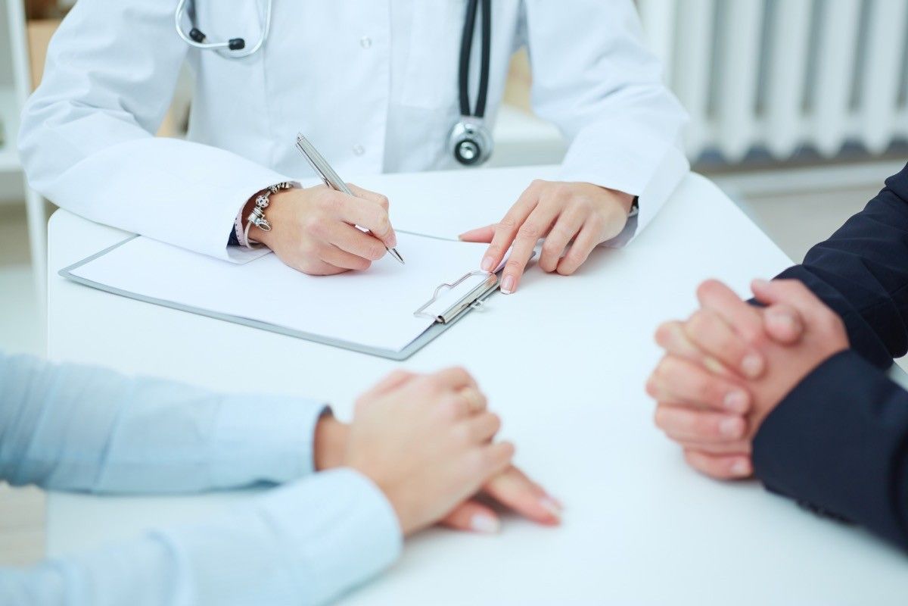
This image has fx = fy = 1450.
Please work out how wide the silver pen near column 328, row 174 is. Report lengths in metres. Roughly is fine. 0.01
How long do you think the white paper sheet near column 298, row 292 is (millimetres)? 293
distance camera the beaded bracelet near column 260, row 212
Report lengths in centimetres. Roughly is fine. 114
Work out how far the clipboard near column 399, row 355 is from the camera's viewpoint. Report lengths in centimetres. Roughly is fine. 96
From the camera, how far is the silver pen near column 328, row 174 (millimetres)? 1102
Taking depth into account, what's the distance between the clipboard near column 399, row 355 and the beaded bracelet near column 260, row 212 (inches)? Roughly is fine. 9
